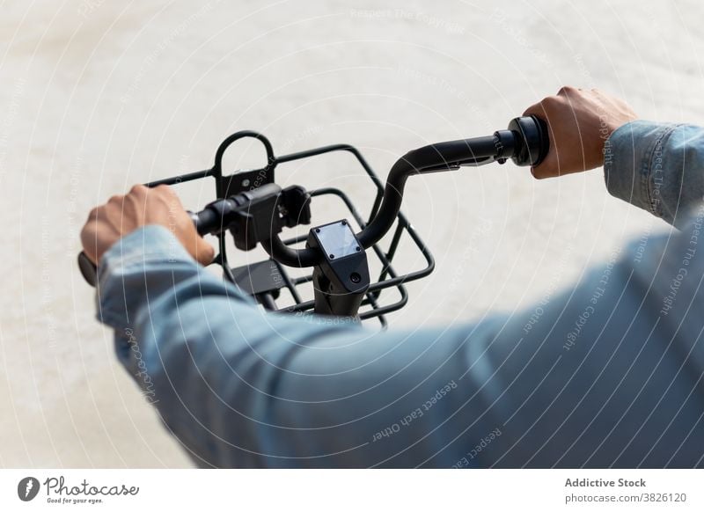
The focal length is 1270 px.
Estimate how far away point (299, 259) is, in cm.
148.0
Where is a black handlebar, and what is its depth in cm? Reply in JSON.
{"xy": [416, 162], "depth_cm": 146.9}
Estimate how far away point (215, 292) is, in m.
1.169
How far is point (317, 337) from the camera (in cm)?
117.9
